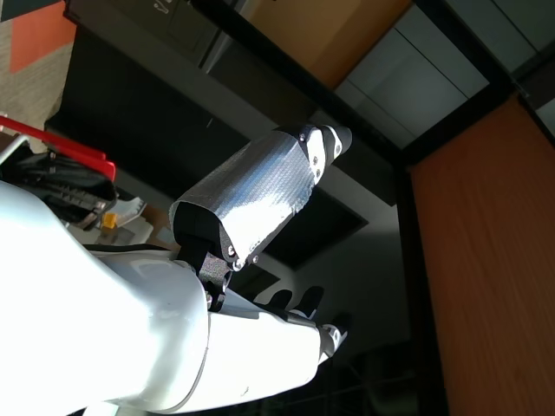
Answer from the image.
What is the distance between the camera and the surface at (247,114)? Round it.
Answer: 2.3 metres
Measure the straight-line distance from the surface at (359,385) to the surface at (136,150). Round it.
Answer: 3.5 metres
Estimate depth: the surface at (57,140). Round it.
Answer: 1.2 metres
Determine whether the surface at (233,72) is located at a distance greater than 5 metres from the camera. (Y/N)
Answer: N
